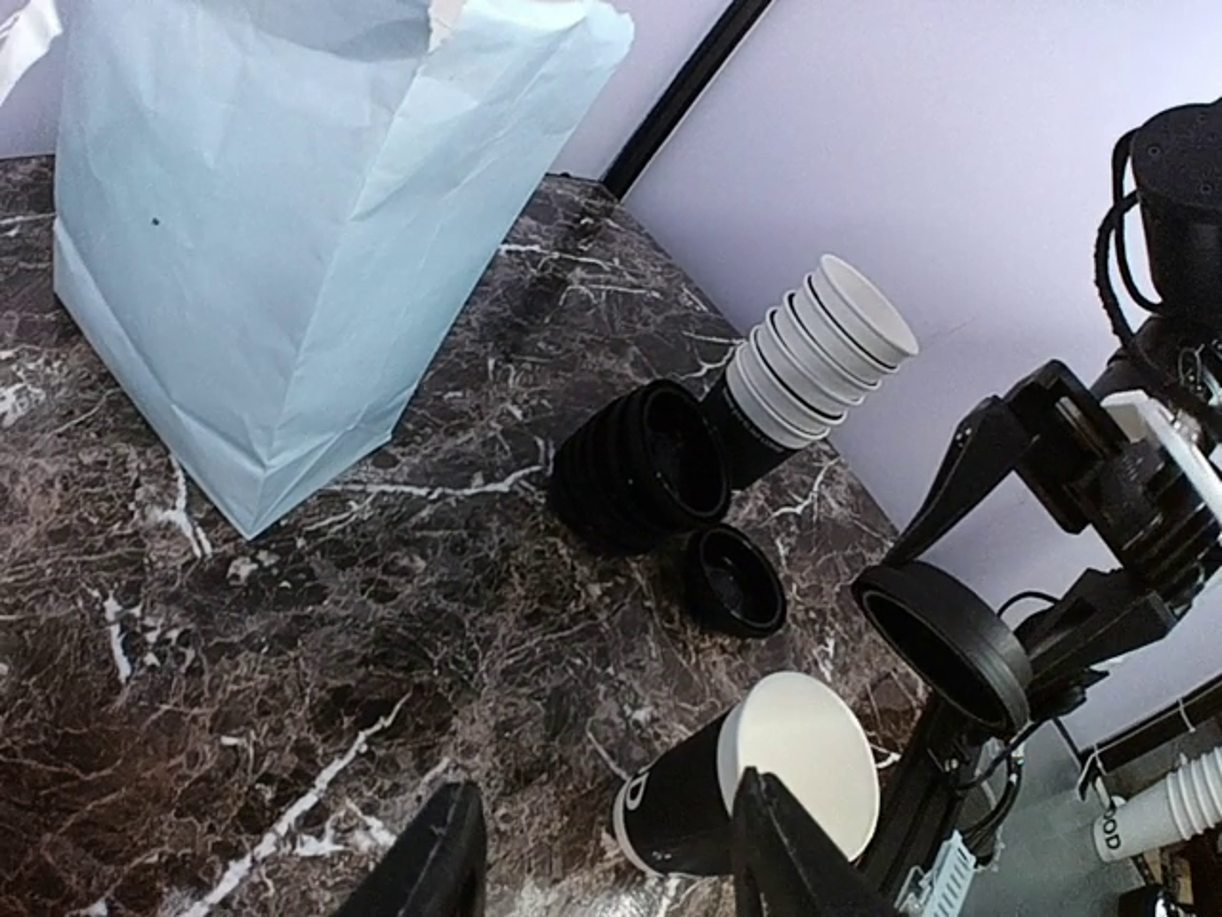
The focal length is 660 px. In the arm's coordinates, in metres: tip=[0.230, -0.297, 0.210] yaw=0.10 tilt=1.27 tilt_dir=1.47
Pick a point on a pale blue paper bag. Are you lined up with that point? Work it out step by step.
Pale blue paper bag: at (294, 182)
Going straight down, the gripper lands at: (344, 897)
Error right in the picture ≈ -0.102 m
Error up in the picture ≈ 0.152 m
Picture right, in the arm's axes = (cos(yaw), sin(yaw)) = (cos(0.10), sin(0.10)) = (0.995, 0.100)
Picture up, in the arm's axes = (-sin(yaw), cos(yaw)) = (-0.100, 0.995)
Move = error right × picture right + error up × picture up = -0.102 × (0.995, 0.100) + 0.152 × (-0.100, 0.995) = (-0.117, 0.141) m
Goal = tip + move = (0.230, -0.297) + (-0.117, 0.141) = (0.113, -0.156) m
Length of the move = √((-0.117)² + 0.141²) = 0.183 m
Lined up (within 0.02 m)? 0.183 ≥ 0.02, so no
